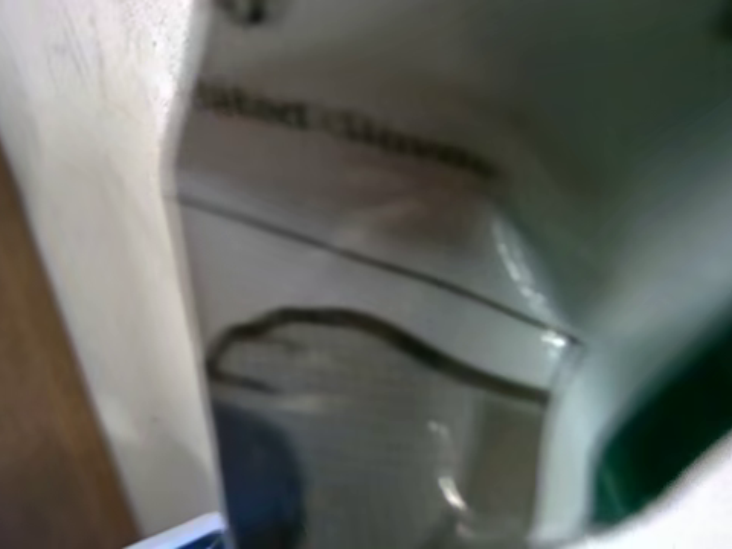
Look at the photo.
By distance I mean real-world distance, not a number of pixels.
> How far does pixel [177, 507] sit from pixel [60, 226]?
18.3 cm
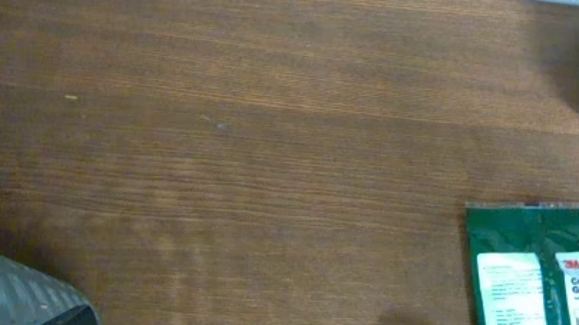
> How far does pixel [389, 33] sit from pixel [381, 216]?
18.1 cm
